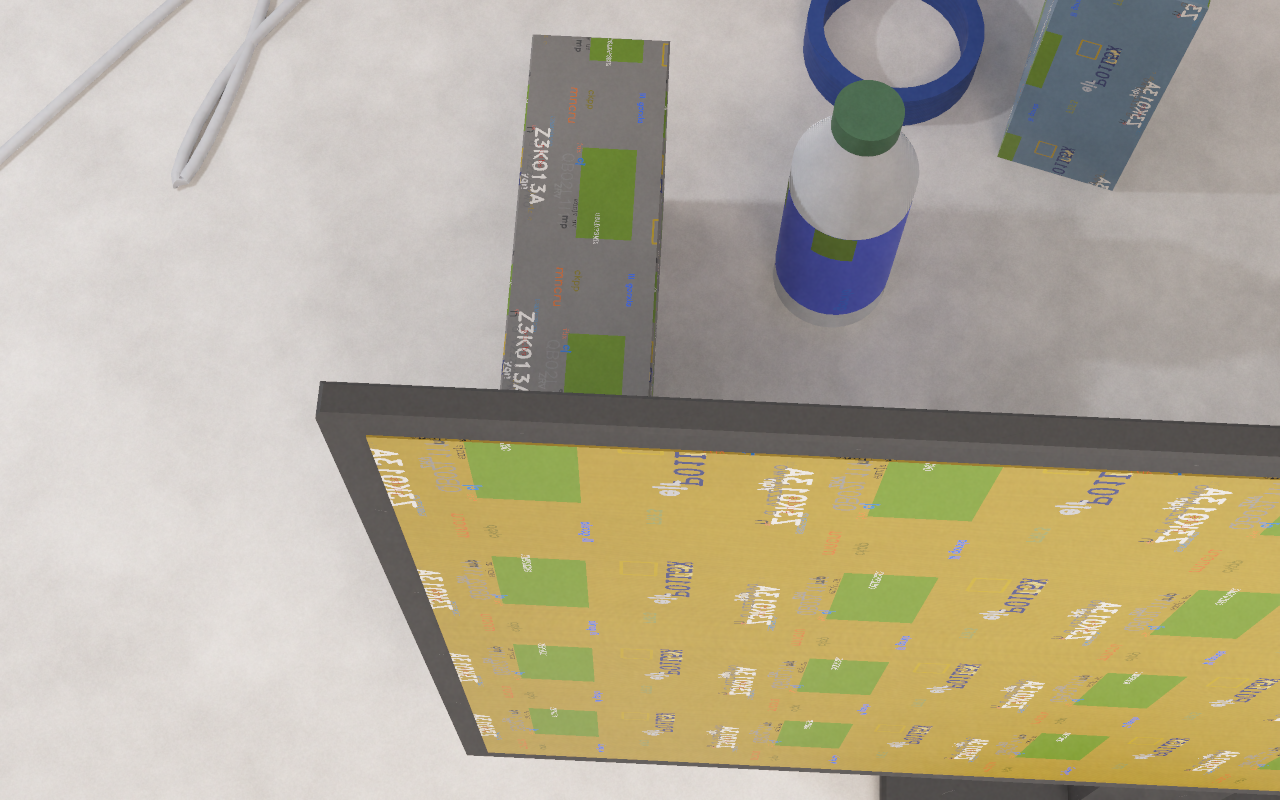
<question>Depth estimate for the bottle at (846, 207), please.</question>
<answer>Approximately 75.9 centimeters.</answer>
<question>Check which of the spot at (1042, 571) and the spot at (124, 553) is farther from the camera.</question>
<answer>The spot at (124, 553).</answer>
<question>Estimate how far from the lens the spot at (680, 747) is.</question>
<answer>Approximately 62.9 centimeters.</answer>
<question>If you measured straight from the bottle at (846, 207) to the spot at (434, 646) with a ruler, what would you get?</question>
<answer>Approximately 33.2 centimeters.</answer>
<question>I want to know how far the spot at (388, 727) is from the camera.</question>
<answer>Approximately 78.8 centimeters.</answer>
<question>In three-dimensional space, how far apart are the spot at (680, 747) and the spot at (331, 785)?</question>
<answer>Approximately 21.8 centimeters.</answer>
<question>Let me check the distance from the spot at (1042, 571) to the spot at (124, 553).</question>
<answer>Approximately 53.1 centimeters.</answer>
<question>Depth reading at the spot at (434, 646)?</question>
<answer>Approximately 50.9 centimeters.</answer>
